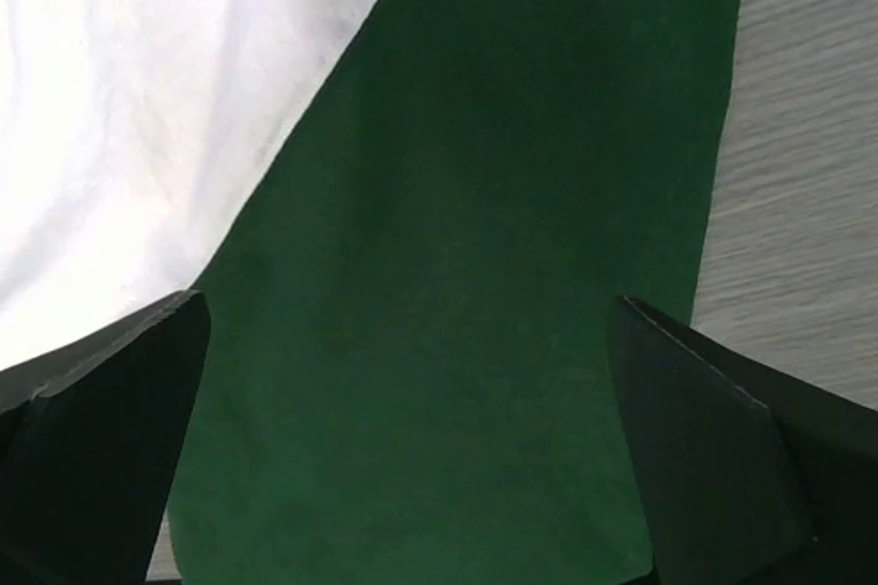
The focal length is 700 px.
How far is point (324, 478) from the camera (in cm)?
27.5
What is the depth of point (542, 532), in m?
0.253
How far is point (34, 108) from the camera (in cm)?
26.2
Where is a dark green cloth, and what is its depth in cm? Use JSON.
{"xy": [405, 478], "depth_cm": 26.4}
